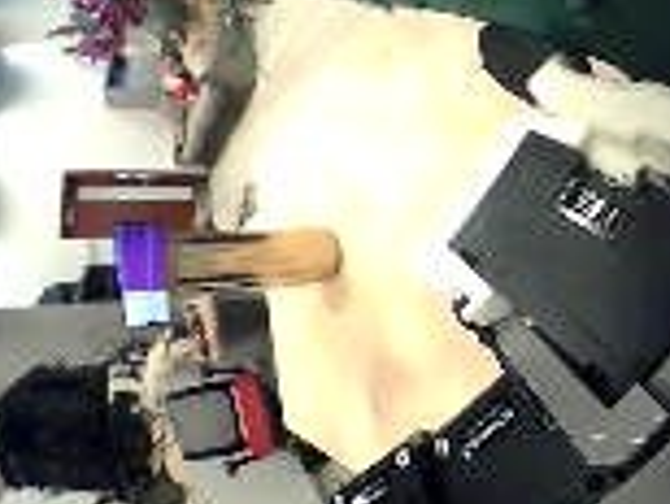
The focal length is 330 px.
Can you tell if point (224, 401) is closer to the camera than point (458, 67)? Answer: No
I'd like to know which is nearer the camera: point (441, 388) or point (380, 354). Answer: point (441, 388)
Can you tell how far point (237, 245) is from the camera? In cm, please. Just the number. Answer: 48.3
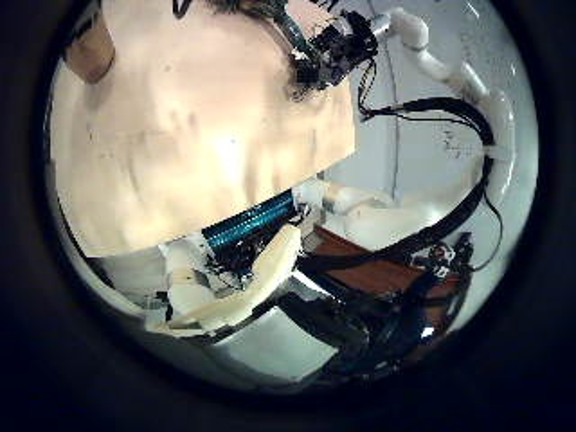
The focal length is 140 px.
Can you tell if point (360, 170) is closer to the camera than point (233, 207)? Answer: No
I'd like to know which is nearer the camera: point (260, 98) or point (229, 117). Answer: point (229, 117)
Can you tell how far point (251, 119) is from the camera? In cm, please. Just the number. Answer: 32.5
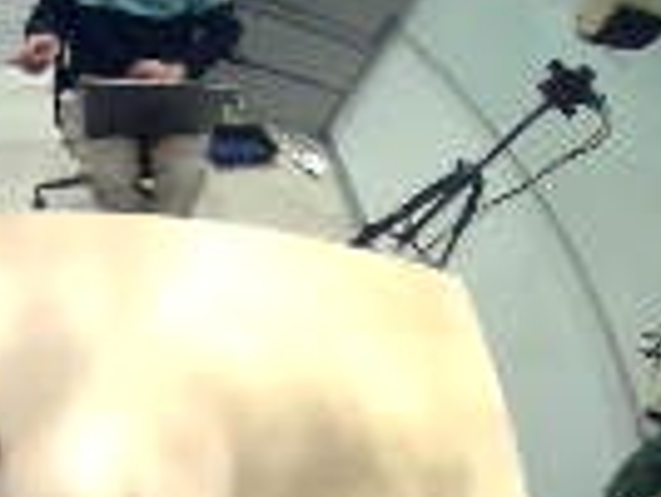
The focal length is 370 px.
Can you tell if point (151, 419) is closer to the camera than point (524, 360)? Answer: Yes
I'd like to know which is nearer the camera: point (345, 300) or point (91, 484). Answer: point (91, 484)
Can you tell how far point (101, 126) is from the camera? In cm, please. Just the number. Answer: 80.1
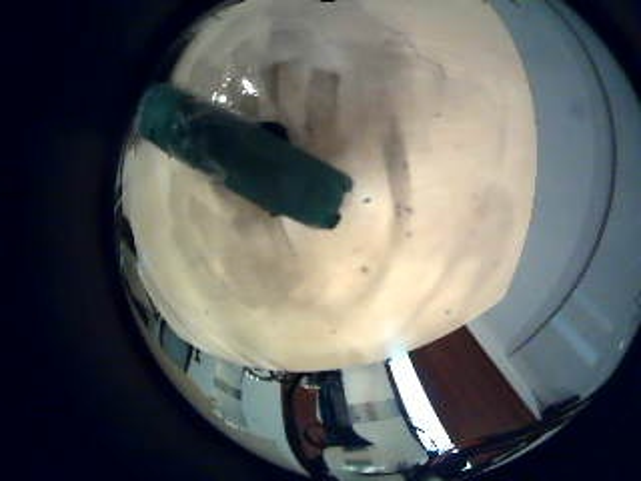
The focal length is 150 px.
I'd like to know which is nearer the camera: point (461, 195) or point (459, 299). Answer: point (461, 195)
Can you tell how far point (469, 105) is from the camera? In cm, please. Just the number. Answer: 9.6
